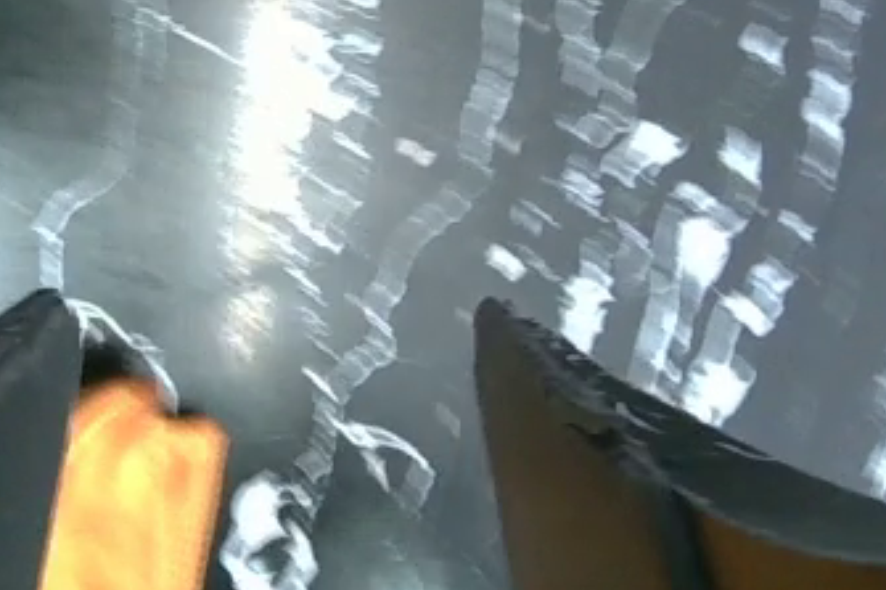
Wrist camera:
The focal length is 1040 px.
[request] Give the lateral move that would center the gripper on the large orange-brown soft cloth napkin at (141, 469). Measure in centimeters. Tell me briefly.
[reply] Probably 3.2 centimetres left.
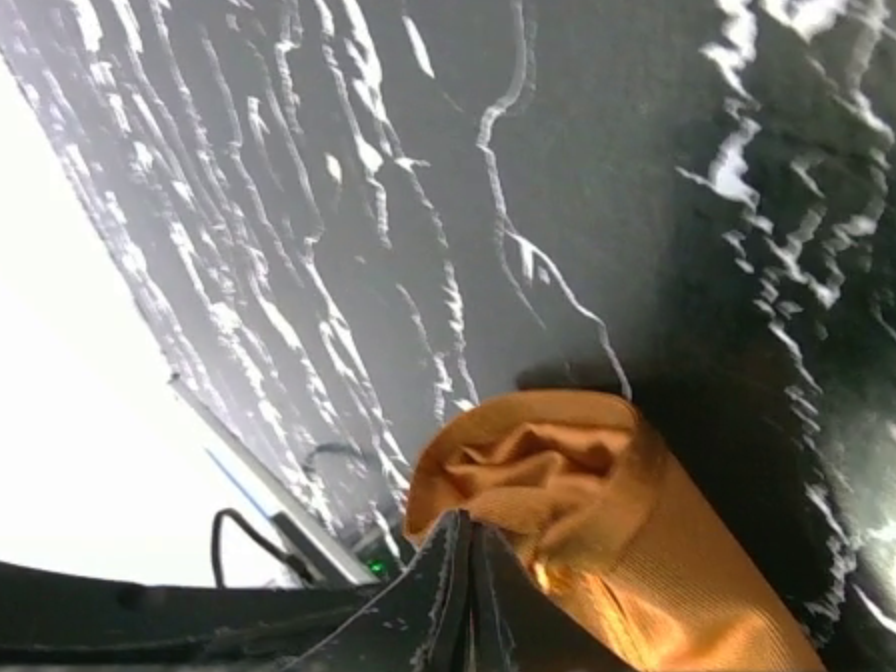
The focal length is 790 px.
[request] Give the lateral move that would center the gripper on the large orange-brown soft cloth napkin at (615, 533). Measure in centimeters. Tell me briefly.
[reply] Probably 2.7 centimetres right.
